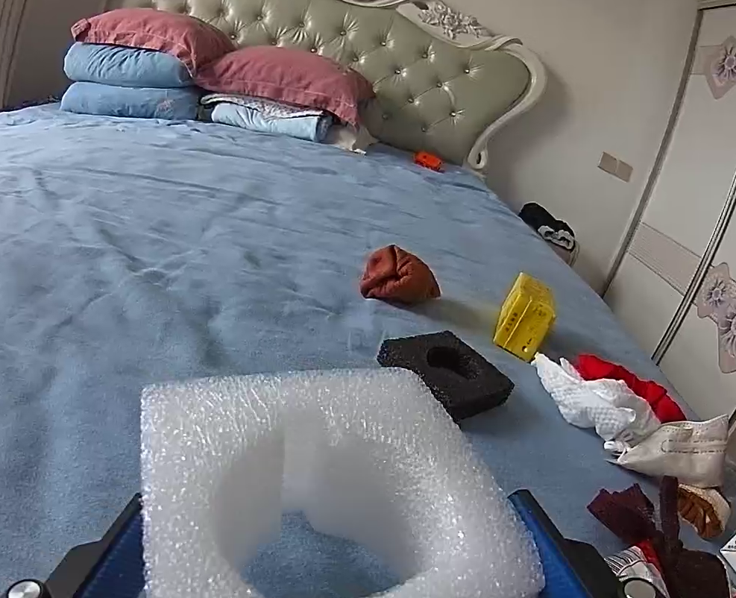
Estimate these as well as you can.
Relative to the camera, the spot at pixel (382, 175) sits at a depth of one hundred seventeen centimetres.
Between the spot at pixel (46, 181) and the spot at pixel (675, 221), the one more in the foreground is the spot at pixel (46, 181).
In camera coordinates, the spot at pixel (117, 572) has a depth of seven centimetres.
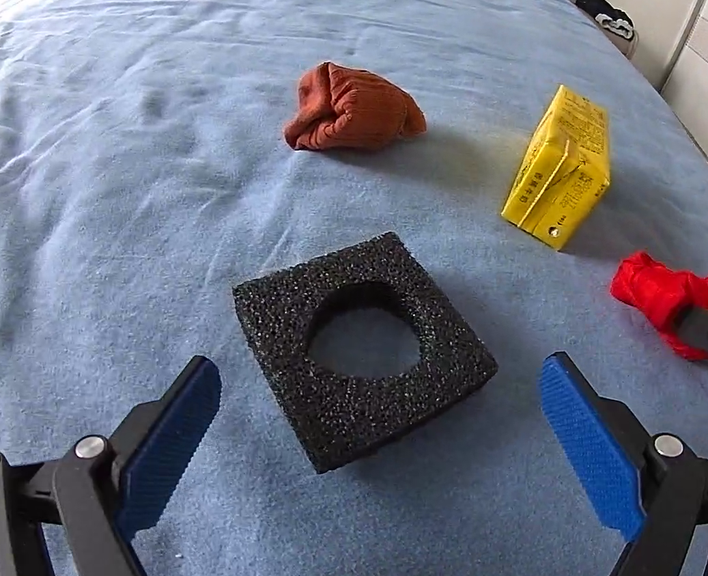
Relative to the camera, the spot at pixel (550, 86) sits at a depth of thirty-five centimetres.
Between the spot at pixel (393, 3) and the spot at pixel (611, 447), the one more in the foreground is the spot at pixel (611, 447).
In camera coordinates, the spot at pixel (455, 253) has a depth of nineteen centimetres.
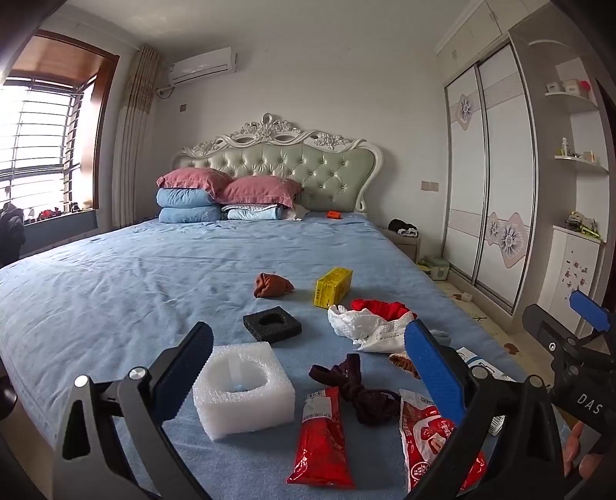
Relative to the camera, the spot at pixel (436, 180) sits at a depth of two hundred six centimetres.
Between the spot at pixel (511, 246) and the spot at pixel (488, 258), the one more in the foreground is the spot at pixel (511, 246).
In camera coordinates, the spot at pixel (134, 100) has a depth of one hundred fifty-one centimetres.
